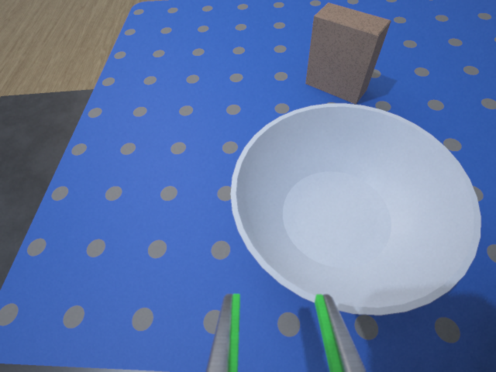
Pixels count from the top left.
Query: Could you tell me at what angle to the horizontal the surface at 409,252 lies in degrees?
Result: 45
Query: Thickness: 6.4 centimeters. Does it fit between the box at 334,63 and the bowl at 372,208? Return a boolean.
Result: False
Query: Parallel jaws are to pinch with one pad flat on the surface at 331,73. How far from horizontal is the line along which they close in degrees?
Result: 0
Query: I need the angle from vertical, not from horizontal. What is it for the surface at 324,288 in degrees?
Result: 35
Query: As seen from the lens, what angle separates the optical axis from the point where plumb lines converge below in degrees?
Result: 32
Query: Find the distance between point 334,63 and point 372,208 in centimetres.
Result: 11.8
